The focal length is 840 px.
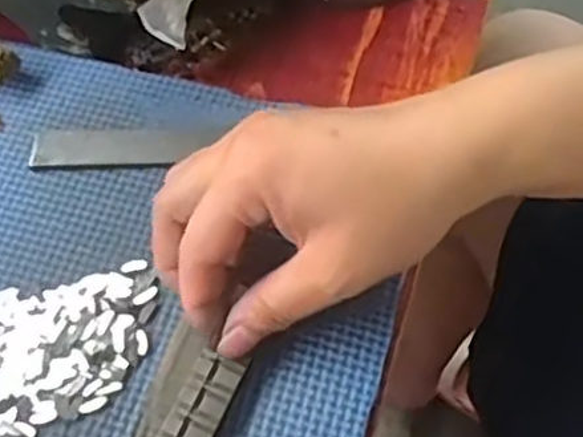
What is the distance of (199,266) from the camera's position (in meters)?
0.299

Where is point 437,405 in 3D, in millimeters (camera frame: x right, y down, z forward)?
(187, 234, 1082)

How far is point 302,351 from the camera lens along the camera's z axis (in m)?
0.334

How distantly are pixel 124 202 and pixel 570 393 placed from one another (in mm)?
301

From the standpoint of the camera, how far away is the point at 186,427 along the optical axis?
0.317 meters

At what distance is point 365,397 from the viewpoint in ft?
1.074

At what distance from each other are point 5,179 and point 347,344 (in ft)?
0.556

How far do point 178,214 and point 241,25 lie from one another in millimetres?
135

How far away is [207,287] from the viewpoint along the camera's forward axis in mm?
305

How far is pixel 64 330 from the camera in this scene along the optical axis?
34.4cm

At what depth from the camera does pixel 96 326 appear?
1.130ft

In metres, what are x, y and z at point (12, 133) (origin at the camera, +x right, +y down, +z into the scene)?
(-0.126, -0.040, 0.391)

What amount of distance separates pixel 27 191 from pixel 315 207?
159 millimetres

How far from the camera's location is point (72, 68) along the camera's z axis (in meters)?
0.405

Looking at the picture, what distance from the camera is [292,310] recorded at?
11.95 inches

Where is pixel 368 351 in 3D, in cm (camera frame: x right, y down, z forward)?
(3.1, 5.1, 33.3)
